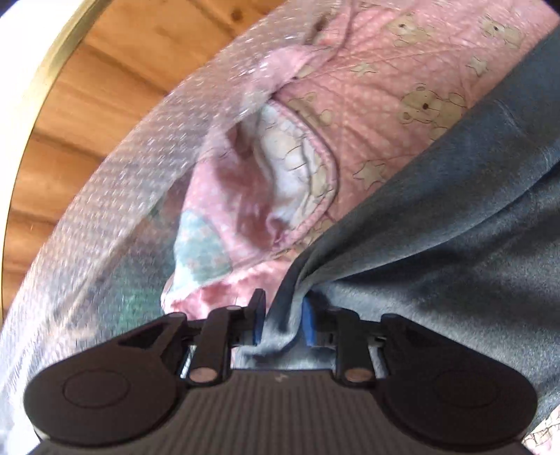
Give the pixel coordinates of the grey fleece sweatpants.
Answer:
(455, 217)

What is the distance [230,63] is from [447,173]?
197 millimetres

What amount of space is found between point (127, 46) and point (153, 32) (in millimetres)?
28

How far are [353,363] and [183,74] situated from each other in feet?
0.931

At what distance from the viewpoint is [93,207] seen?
18.6 centimetres

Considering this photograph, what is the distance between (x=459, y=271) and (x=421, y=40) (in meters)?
0.236

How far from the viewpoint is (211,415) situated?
1.71 inches

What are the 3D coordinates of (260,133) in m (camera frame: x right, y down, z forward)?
(-0.020, -0.104, 0.245)

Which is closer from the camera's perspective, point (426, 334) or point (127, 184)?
point (426, 334)

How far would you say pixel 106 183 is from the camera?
0.188 metres

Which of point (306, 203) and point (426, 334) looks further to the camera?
point (306, 203)

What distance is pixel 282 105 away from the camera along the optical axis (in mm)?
252

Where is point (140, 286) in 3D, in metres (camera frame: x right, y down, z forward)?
(-0.175, 0.060, 0.288)

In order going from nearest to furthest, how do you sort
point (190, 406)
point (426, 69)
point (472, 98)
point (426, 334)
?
point (190, 406) → point (426, 334) → point (472, 98) → point (426, 69)

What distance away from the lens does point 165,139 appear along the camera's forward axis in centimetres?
18.9

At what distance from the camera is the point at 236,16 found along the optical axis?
197 millimetres

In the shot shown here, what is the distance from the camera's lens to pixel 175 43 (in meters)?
0.187

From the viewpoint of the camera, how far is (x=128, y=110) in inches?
8.26
